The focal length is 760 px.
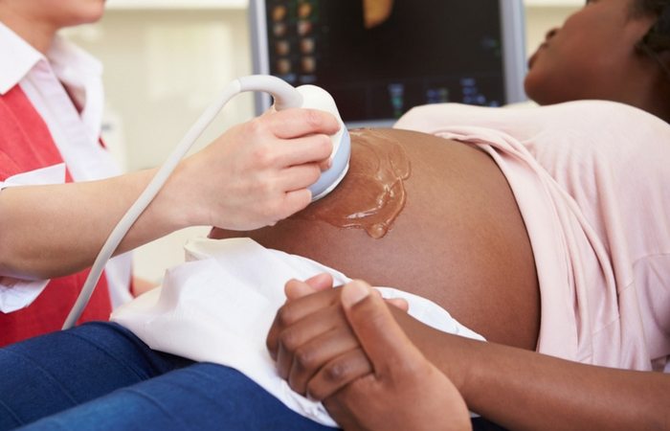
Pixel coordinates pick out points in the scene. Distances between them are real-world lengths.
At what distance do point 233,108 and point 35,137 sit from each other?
1444 mm

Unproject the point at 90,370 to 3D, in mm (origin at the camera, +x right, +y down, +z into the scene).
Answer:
(-241, 153, 749)

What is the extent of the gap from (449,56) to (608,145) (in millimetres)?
1023

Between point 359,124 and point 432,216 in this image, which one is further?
point 359,124

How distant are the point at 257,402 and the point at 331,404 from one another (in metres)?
0.06

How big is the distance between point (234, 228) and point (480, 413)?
279 mm

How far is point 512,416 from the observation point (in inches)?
25.8

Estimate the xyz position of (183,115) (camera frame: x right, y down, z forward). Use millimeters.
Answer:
(-506, -334, 2531)

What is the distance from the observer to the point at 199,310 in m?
0.69

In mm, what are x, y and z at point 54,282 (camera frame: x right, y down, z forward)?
(-423, 100, 1142)

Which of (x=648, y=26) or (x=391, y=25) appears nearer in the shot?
(x=648, y=26)

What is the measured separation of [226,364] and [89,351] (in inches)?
8.1

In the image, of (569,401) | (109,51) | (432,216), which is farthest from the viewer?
(109,51)

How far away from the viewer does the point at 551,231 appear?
0.86 m

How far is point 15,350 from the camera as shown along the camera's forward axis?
0.75 meters

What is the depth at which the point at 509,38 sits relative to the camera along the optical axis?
6.21ft

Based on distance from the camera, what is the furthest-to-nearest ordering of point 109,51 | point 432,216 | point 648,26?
point 109,51 > point 648,26 > point 432,216

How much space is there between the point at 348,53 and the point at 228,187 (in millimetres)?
1191

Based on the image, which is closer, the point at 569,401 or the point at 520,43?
the point at 569,401

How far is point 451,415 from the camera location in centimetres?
58

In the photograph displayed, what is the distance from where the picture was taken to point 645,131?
918 millimetres

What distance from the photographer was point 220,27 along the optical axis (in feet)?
8.34

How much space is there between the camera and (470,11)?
1.89 m
